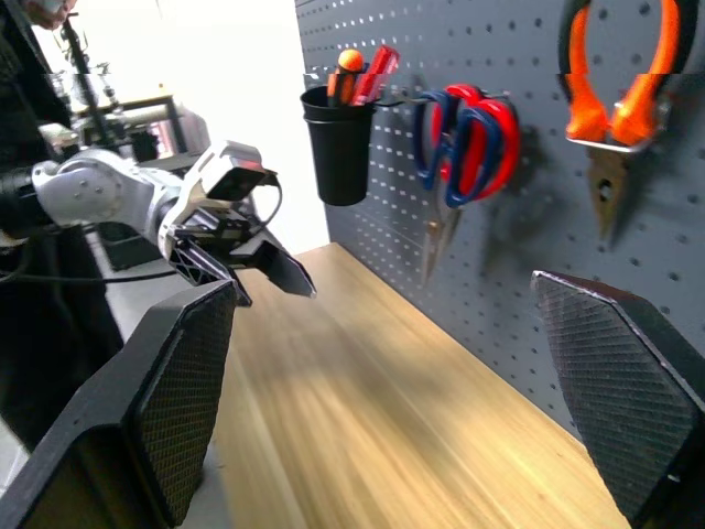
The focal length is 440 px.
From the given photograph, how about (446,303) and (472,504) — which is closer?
(472,504)

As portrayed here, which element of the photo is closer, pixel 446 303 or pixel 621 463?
pixel 621 463

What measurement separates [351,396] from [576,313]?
400 millimetres

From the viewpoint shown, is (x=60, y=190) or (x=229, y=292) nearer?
(x=229, y=292)

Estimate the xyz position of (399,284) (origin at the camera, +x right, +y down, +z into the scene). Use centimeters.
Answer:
(7.2, 3.0, 61.4)

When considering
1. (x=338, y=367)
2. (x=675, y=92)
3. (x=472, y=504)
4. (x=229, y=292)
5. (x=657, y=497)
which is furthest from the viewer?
(x=338, y=367)

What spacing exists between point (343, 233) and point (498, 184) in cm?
44.1

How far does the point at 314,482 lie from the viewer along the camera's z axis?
377 mm

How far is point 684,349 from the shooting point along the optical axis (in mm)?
64

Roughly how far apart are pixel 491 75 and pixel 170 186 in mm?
286

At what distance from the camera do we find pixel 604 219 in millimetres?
274

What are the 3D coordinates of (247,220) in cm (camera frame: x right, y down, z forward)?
(-8.9, -3.8, 38.3)

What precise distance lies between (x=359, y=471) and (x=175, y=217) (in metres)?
0.266

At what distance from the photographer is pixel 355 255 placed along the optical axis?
0.740 meters

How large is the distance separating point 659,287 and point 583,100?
0.409 feet

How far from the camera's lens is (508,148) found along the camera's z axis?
12.60 inches

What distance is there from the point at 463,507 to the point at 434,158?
277 mm

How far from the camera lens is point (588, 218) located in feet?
0.963

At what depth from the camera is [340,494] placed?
0.362 meters

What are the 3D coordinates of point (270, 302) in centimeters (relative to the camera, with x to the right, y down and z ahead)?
(-11.7, 5.9, 65.8)

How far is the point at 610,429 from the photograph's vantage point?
0.075 m

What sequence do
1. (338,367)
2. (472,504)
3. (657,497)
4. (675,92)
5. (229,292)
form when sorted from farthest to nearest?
(338,367) > (472,504) > (675,92) > (229,292) > (657,497)

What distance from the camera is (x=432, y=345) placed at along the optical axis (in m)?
0.512
